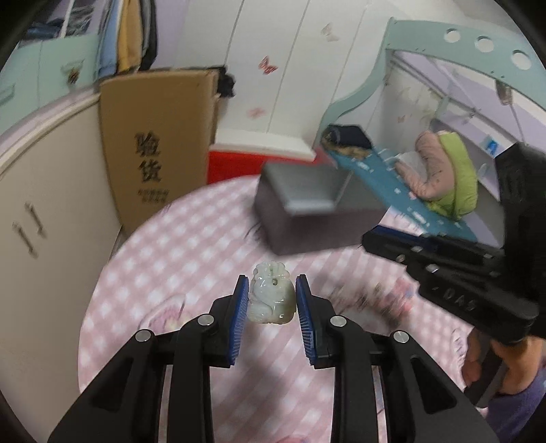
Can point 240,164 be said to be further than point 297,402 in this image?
Yes

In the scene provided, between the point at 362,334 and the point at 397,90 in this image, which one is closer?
the point at 362,334

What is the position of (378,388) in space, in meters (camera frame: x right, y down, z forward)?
(0.108, 0.166, 0.152)

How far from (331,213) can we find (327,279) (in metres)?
0.076

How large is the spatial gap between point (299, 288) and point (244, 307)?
31 mm

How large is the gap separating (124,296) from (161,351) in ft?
0.444

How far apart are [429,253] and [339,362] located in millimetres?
99

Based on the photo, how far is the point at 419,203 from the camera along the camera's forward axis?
3.870ft

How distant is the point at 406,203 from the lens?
110.9cm

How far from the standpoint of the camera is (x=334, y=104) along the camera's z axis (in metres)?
1.336

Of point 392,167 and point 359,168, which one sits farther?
point 392,167

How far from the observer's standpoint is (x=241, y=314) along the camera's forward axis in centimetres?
9.3

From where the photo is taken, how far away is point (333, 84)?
1.233 metres

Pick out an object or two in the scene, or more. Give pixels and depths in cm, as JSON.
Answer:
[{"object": "pale green jade carving", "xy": [271, 297], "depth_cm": 12.4}]

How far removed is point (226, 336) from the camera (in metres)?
0.074

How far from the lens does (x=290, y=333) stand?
174 mm

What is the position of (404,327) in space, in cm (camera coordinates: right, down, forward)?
(15.4, 11.7, 19.5)

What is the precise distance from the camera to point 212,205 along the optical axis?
0.271 meters
